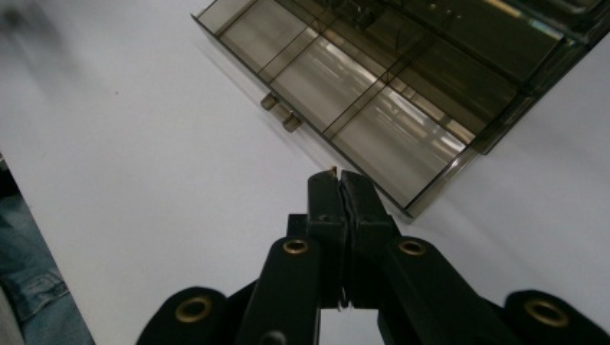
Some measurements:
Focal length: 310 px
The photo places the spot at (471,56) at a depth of 0.148m.
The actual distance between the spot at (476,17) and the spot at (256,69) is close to 0.169m.
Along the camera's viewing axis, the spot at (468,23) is 0.136m out.
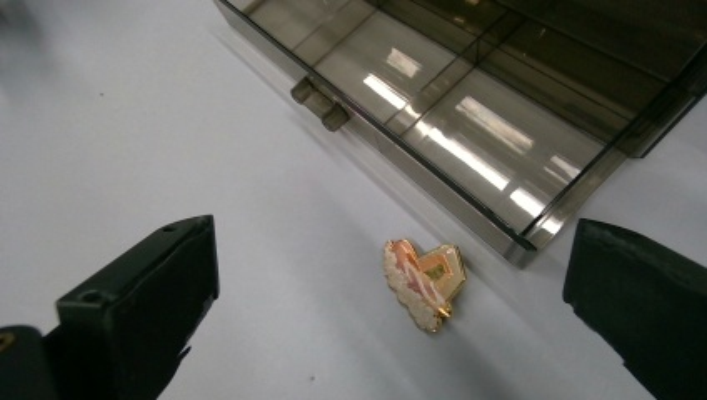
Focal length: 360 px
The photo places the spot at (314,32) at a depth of 0.217m.
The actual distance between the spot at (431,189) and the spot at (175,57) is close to 0.196m.
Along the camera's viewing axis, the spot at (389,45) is 0.198m out.
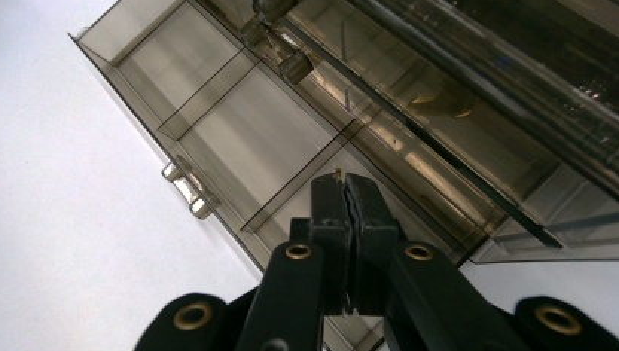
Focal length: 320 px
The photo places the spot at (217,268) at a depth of 0.162m.
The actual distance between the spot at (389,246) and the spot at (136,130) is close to 0.175m.
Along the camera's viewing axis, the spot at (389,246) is 0.076m out.
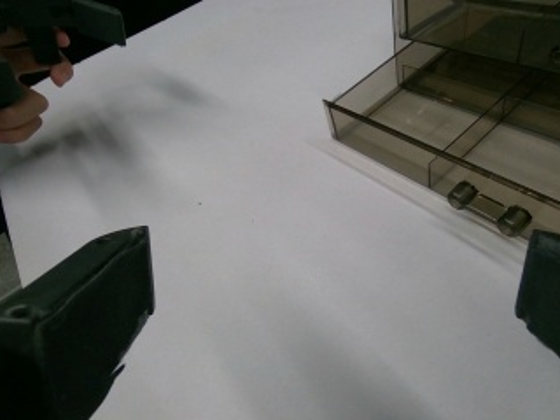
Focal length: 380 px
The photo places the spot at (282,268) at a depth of 0.198m.
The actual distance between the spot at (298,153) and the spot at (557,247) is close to 0.193m.
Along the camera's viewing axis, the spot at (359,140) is 0.230m out.
